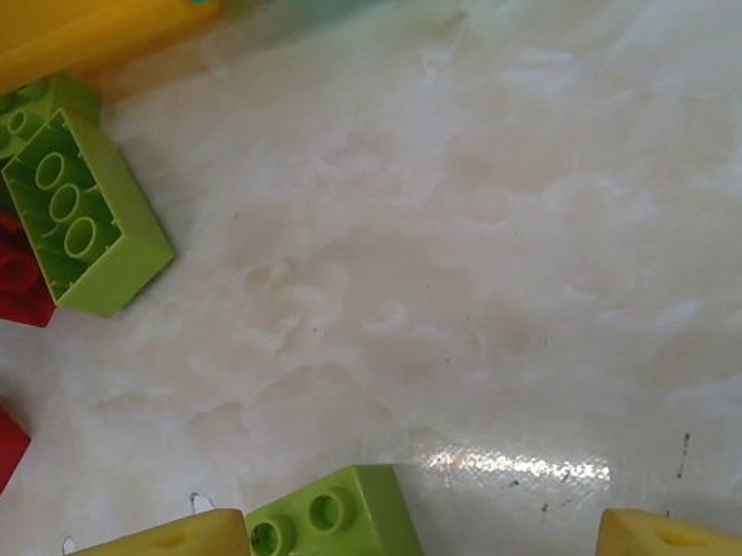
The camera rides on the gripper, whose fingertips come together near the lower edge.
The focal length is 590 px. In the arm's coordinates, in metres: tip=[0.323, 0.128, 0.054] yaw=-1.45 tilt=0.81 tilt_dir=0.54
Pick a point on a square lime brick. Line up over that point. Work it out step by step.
Square lime brick: at (338, 550)
Spot straight below the gripper: (498, 523)
Gap right in the picture ≈ -0.030 m
Gap up in the picture ≈ -0.005 m
Picture right, in the arm's axes = (cos(yaw), sin(yaw)) = (cos(-1.45), sin(-1.45)) = (0.121, -0.993)
Picture up, in the arm's axes = (-sin(yaw), cos(yaw)) = (0.993, 0.121)
Move = gap right · picture right + gap up · picture up = -0.030 · (0.121, -0.993) + (-0.005) · (0.993, 0.121) = (-0.009, 0.029) m
New position = tip + move = (0.323, 0.128) + (-0.009, 0.029) = (0.314, 0.157) m
Distance to move = √((-0.009)² + 0.029²) = 0.030 m
Lined up before moving (within 0.02 m)? 0.030 ≥ 0.02, so no
